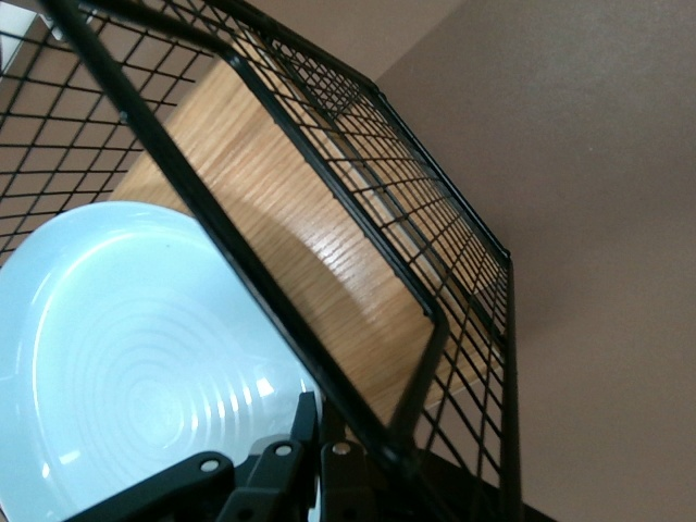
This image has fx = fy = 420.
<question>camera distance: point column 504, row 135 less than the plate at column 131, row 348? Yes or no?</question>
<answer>No.</answer>
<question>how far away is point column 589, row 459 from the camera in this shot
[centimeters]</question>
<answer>It's roughly 29.7 centimeters from the lens.</answer>
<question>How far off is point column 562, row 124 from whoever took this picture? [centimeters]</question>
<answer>It's 25.7 centimeters away.</answer>
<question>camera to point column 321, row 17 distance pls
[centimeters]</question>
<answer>It's about 29.2 centimeters away.</answer>
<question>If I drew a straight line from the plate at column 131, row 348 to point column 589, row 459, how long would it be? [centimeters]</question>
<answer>Estimated: 30.8 centimeters.</answer>
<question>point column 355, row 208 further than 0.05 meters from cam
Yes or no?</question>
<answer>Yes.</answer>
